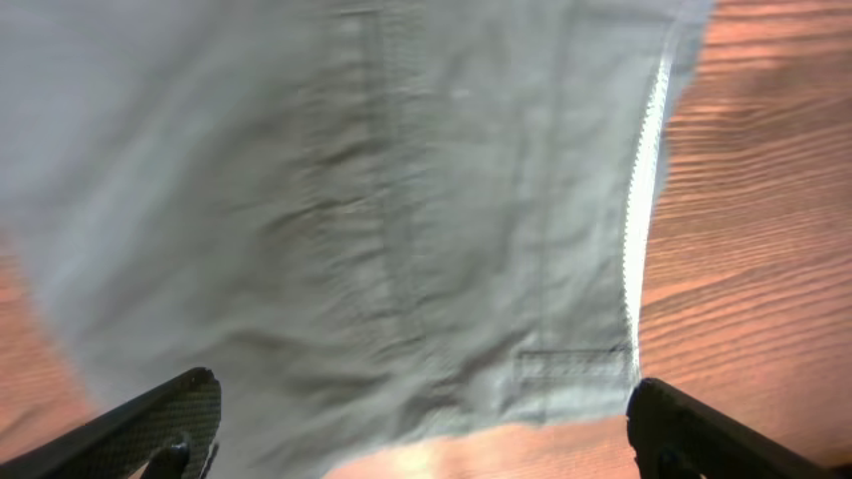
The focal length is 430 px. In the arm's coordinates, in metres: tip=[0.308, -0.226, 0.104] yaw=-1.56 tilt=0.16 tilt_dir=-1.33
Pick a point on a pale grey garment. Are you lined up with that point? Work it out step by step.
Pale grey garment: at (321, 210)
Where the gripper would land: (388, 215)
Offset right in the image ≈ -0.029 m
Offset up in the image ≈ 0.003 m
Image right, in the arm's axes = (cos(yaw), sin(yaw)) = (cos(-1.56), sin(-1.56)) = (0.011, -1.000)
Image up, in the arm's axes = (-sin(yaw), cos(yaw)) = (1.000, 0.011)
Move = offset right · image right + offset up · image up = -0.029 · (0.011, -1.000) + 0.003 · (1.000, 0.011) = (0.003, 0.029) m
Goal = tip + move = (0.308, -0.226) + (0.003, 0.029) = (0.311, -0.197) m
Distance to move = √(0.003² + 0.029²) = 0.029 m
Lined up (within 0.02 m)? 0.029 ≥ 0.02, so no
